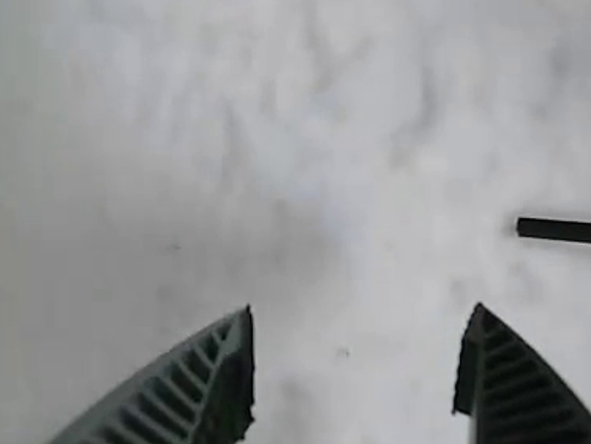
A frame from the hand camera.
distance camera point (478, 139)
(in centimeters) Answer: ~17.0 centimeters
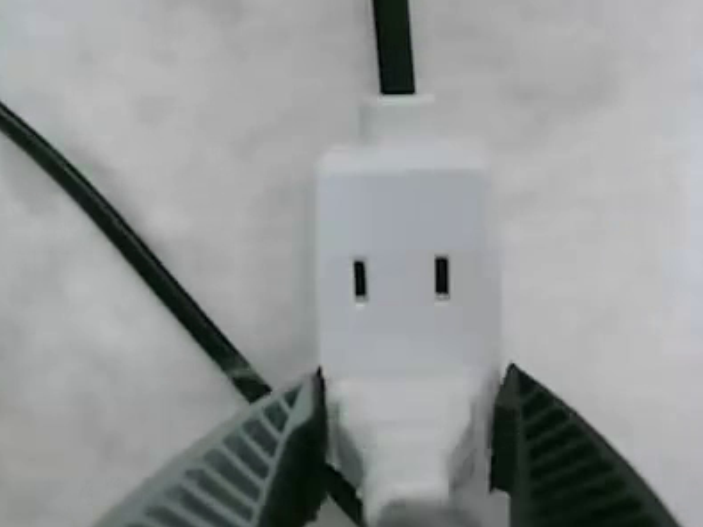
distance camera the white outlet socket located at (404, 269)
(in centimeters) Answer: ~11.7 centimeters
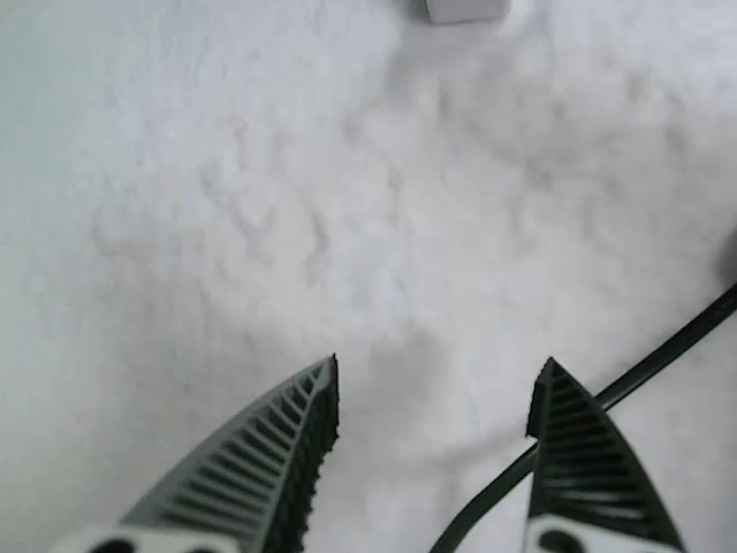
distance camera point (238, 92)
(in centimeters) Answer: ~20.6 centimeters
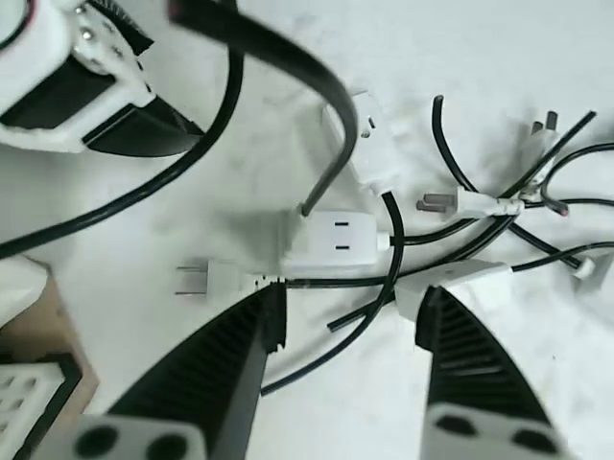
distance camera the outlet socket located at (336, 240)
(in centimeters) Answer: ~21.3 centimeters
